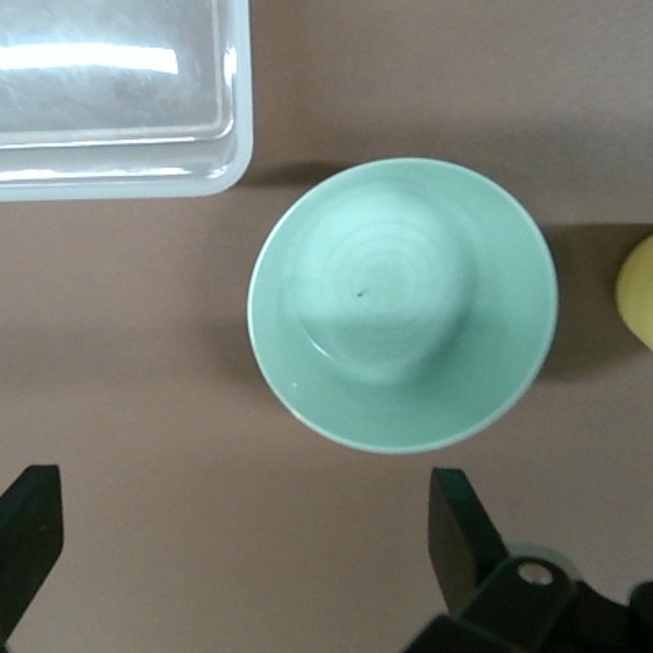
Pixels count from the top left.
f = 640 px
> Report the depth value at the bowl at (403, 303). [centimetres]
29.1 centimeters.
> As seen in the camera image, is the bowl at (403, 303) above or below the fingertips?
Above.
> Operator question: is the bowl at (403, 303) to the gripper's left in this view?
No.
